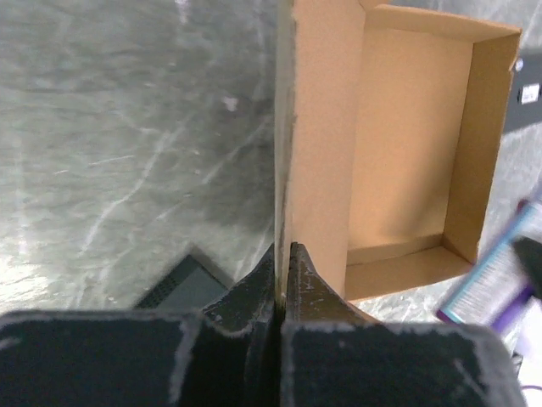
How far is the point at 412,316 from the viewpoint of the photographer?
0.53m

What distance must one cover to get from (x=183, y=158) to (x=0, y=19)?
13.3 centimetres

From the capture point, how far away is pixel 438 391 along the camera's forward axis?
1.13 inches

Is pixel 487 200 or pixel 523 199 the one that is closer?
pixel 487 200

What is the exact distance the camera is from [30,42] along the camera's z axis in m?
0.23

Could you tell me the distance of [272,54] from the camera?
31.0 centimetres

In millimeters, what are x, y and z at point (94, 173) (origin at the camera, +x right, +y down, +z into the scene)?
(-123, -21, 269)

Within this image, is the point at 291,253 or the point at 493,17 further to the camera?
the point at 493,17

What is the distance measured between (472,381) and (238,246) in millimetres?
319

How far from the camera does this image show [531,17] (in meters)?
0.48

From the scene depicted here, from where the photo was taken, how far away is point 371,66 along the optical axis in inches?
12.95

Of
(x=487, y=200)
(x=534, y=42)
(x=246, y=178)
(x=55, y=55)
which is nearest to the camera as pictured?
(x=55, y=55)

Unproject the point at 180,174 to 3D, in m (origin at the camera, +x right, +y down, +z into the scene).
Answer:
(-0.071, -0.023, 0.299)

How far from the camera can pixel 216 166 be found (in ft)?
1.02

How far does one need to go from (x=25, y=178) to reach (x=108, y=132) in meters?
0.06

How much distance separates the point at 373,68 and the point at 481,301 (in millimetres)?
233

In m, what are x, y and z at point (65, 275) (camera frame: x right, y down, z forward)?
(-0.147, 0.052, 0.277)

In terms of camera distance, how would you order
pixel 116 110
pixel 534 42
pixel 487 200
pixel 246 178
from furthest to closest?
pixel 534 42
pixel 487 200
pixel 246 178
pixel 116 110

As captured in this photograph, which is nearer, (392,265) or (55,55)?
(55,55)

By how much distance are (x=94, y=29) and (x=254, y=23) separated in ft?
0.38

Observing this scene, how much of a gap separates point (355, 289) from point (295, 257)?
9.98 inches

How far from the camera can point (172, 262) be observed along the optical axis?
31.5cm

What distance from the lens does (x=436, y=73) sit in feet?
1.19
